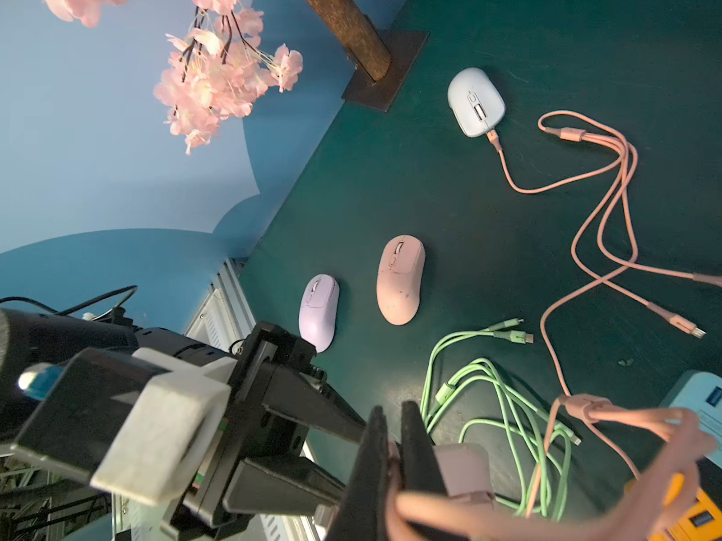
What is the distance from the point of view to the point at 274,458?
0.524 ft

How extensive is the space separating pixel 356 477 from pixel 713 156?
0.382 metres

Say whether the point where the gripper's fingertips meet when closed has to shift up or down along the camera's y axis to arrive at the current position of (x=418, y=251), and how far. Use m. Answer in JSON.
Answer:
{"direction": "up", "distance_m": 0.070}

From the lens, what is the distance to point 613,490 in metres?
0.242

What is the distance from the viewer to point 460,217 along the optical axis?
38.4 cm

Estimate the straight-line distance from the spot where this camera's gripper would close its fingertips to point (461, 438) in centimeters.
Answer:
27.5

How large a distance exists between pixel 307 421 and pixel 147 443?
0.070 metres

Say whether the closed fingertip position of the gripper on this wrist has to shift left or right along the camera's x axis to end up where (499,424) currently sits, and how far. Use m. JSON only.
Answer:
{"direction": "right", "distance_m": 0.133}

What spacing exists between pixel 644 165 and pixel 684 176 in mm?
32

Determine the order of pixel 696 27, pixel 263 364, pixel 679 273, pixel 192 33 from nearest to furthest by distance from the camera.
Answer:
pixel 263 364 → pixel 679 273 → pixel 696 27 → pixel 192 33

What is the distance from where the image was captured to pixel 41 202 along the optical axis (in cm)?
51.4

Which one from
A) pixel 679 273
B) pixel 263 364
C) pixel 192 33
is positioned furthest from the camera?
pixel 192 33

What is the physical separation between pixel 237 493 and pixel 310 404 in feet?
0.149

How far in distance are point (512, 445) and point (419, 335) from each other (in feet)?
0.470

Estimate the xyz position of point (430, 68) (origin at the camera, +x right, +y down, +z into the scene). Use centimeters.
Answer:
(11.6, -31.1, 47.7)

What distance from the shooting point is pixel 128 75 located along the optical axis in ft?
1.537

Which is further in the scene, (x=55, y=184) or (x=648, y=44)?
(x=55, y=184)

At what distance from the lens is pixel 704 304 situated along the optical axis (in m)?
0.227

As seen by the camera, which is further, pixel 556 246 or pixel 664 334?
pixel 556 246

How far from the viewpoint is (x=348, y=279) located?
48.8 cm

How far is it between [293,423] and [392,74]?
55.1 centimetres

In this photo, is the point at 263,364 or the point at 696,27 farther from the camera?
the point at 696,27

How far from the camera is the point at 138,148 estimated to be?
20.86 inches

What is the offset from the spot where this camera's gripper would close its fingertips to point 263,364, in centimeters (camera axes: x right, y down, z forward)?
(-6.0, 0.1, 7.3)

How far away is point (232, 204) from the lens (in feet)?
2.188

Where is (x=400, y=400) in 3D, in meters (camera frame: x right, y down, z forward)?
(0.051, 0.149, 0.383)

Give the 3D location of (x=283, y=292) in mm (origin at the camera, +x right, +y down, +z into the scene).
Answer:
(-141, 35, 585)
